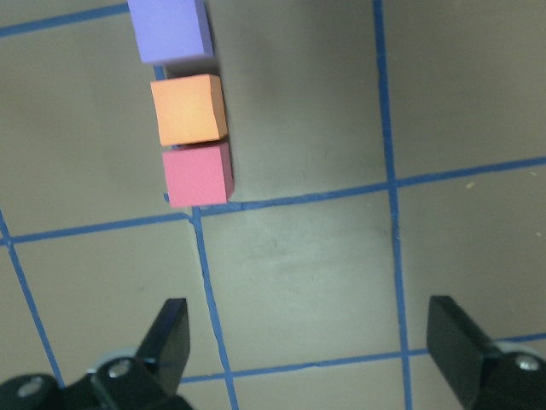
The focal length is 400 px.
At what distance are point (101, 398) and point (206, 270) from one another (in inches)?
16.49

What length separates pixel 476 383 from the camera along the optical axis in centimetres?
8.2

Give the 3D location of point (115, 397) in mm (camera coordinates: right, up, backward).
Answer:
(-36, -42, -86)

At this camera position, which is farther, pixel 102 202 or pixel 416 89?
pixel 102 202

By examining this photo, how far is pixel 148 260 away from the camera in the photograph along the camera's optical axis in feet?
1.645

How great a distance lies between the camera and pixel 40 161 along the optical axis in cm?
46.7

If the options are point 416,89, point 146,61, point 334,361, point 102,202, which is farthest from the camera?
point 334,361

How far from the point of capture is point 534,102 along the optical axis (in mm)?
436

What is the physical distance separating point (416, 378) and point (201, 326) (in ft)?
0.987

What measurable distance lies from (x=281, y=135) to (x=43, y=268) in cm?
34.7

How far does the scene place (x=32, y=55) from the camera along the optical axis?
17.04 inches

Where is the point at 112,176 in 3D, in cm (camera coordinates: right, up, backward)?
(-19.8, 3.2, -47.1)

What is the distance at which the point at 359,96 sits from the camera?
1.439 ft

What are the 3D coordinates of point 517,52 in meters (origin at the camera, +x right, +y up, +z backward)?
(0.252, 0.160, -0.422)

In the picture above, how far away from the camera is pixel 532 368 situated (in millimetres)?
93

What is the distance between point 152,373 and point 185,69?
38.5cm

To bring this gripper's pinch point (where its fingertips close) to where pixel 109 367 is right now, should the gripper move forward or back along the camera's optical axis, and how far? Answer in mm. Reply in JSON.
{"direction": "back", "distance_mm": 62}

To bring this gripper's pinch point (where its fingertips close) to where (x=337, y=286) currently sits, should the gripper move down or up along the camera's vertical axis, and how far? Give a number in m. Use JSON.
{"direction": "down", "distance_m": 0.066}

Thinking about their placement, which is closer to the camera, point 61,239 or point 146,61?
point 146,61

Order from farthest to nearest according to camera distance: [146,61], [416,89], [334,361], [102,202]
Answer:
[334,361]
[102,202]
[416,89]
[146,61]

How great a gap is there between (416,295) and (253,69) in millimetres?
339

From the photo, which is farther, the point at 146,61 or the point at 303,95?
the point at 303,95

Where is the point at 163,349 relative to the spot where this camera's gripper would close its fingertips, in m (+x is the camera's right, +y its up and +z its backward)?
(-0.044, -0.002, 0.048)

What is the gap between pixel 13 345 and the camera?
1.776ft

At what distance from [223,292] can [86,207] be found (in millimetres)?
197

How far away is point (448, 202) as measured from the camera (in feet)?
1.548

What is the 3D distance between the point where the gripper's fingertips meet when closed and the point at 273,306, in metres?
0.370
